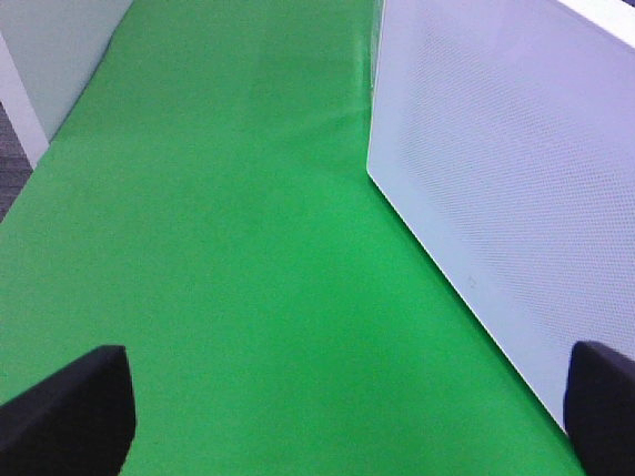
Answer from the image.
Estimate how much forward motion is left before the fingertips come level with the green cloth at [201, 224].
370 mm
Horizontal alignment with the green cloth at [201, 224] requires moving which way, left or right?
left
